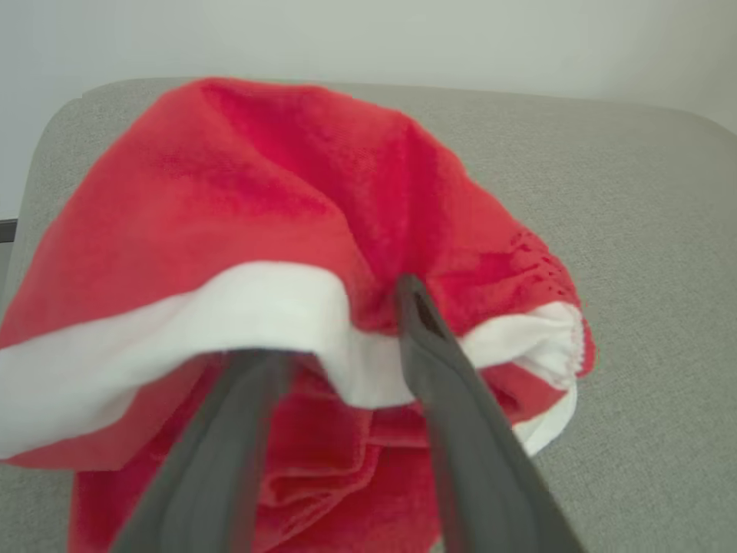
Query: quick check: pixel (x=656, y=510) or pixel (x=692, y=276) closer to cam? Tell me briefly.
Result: For pixel (x=656, y=510) versus pixel (x=692, y=276), closer to the camera is pixel (x=656, y=510).
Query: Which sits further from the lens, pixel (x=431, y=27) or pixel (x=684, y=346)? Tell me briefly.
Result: Of pixel (x=684, y=346) and pixel (x=431, y=27), the one farther from the camera is pixel (x=431, y=27).
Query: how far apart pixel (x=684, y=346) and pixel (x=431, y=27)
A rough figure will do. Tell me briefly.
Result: A straight line from pixel (x=684, y=346) to pixel (x=431, y=27) would be 410 mm long.
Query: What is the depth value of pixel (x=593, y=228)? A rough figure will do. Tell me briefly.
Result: In this image, the depth of pixel (x=593, y=228) is roughly 314 mm.
